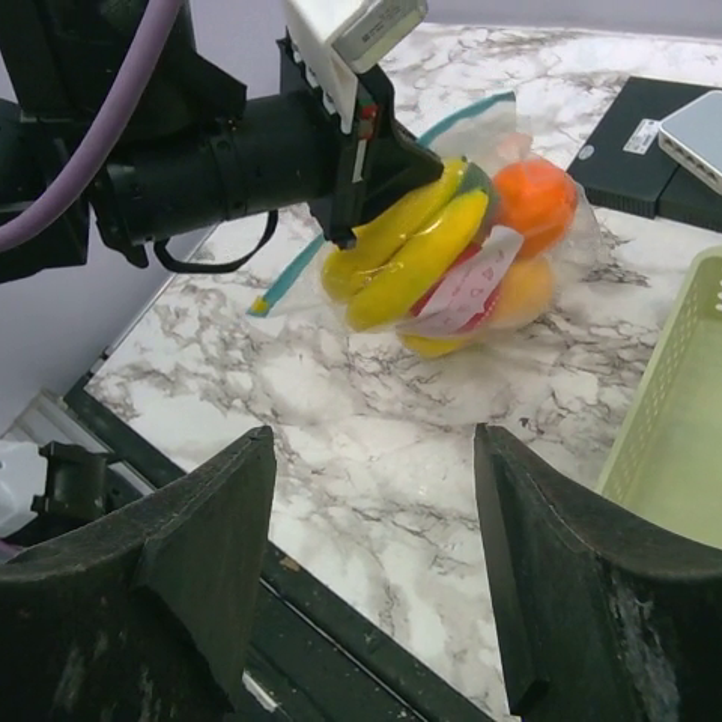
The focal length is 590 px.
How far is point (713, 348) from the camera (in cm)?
48.3
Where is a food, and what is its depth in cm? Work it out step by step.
Position in the image: (537, 191)
Endpoints: (501, 223), (572, 180)
Span in the image = √((572 - 501)² + (223 - 180)²) = 83 px
Physical span ≈ 6.4 cm
Depth = focal length × physical span / span in the image = 590 × 6.4 / 83 = 45.5 cm
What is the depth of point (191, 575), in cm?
8.9
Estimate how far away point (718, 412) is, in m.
0.458
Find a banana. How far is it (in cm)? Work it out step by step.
Position in the image: (390, 294)
Endpoints: (354, 330), (487, 195)
Span in the image = √((487 - 354)² + (330 - 195)²) = 190 px
Physical span ≈ 13.0 cm
Depth = focal length × physical span / span in the image = 590 × 13.0 / 190 = 40.4 cm
